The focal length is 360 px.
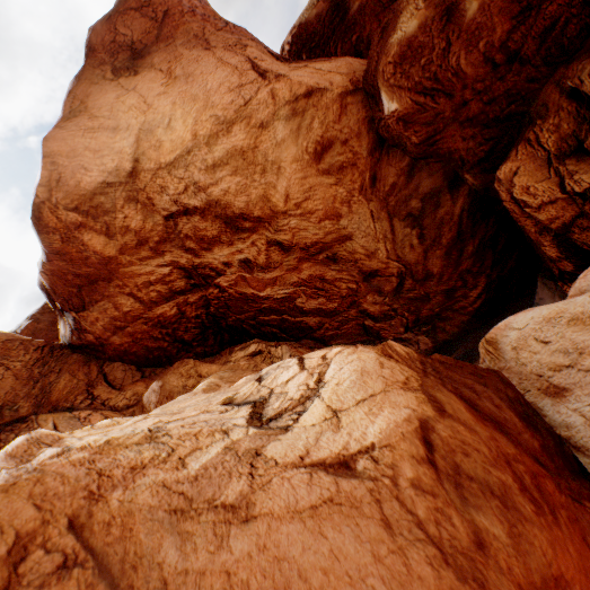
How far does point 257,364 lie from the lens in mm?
14652

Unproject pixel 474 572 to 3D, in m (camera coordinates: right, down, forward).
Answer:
(1.94, 3.00, 4.23)

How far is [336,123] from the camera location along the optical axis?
47.9 feet

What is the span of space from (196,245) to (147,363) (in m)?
9.10

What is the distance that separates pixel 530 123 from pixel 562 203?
3.70m

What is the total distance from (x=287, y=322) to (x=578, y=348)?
44.3 feet

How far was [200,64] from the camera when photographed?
15.5 meters

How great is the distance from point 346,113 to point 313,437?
13.5 meters

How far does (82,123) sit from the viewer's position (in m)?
14.4

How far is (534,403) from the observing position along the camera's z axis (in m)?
7.22

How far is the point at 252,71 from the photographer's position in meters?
15.7

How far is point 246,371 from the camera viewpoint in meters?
13.3

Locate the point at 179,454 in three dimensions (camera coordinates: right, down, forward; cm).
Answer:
(-174, 237, 557)

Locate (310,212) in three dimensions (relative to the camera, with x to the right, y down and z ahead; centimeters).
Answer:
(64, -346, 1478)

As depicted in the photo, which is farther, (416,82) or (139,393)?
(139,393)

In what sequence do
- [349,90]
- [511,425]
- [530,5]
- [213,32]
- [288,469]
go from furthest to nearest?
[213,32], [349,90], [530,5], [511,425], [288,469]

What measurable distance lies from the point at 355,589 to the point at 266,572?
0.95 meters

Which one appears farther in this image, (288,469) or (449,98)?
(449,98)

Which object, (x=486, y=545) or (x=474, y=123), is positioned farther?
(x=474, y=123)

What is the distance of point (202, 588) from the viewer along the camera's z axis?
4052 mm

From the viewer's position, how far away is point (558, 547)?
489 cm

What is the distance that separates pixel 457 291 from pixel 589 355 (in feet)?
37.2

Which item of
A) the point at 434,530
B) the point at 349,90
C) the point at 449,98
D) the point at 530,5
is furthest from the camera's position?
the point at 349,90
